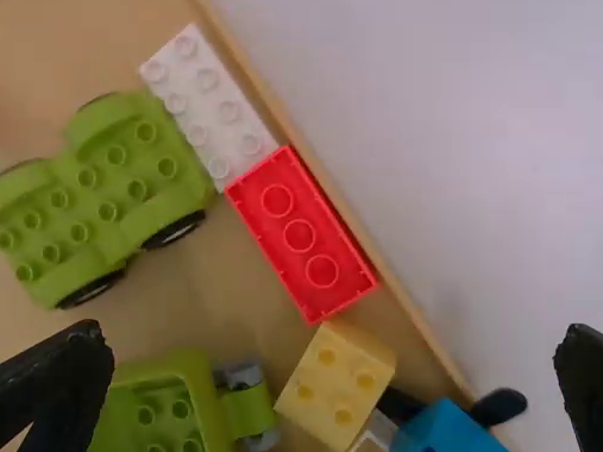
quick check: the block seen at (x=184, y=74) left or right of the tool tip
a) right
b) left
b
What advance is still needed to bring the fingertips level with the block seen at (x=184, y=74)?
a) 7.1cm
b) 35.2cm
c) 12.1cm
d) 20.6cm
c
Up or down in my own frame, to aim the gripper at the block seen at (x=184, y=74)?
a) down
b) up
b
